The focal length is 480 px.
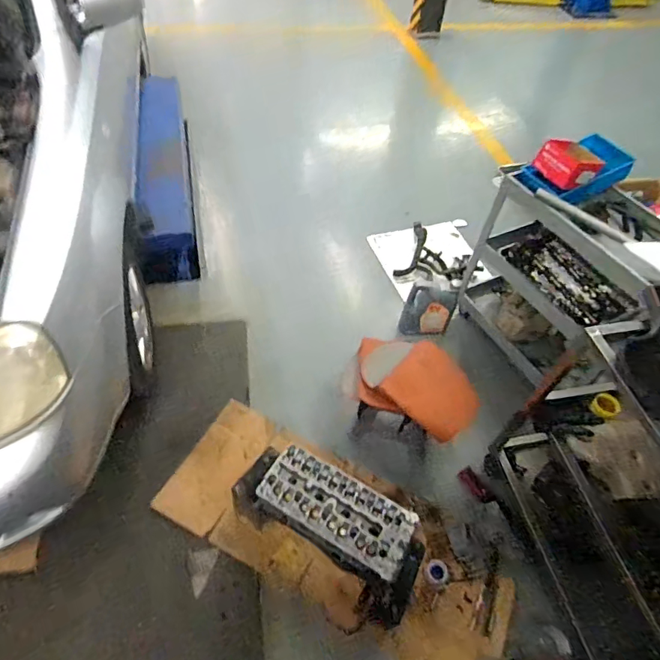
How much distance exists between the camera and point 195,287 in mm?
2273

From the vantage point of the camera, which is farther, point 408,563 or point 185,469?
point 185,469

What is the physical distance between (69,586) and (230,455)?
25.35 inches

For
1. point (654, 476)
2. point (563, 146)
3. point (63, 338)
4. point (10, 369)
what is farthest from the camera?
point (563, 146)

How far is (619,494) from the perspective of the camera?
136.7 cm

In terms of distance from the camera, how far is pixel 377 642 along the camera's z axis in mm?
1438

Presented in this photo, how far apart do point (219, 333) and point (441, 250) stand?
1.268 metres

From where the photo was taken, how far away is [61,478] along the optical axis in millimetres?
1258

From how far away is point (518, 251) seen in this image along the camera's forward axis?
192.9cm

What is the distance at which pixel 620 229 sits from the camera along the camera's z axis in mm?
1618

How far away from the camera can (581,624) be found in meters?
1.488

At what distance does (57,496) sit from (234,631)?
0.692 meters

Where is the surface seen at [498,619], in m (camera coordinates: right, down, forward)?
(0.555, 0.953, 1.557)

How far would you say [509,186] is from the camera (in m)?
1.791

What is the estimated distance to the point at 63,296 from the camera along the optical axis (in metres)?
1.140

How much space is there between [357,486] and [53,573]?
1.020 meters

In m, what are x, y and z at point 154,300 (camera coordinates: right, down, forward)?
(-0.816, -0.134, 2.196)

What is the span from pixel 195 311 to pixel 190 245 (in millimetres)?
315

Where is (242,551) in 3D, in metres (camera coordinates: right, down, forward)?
(-0.283, 0.718, 1.518)

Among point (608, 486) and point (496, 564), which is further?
point (496, 564)

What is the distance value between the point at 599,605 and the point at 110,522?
1.573 metres

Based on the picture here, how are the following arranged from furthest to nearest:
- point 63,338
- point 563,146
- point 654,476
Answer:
point 563,146 → point 654,476 → point 63,338
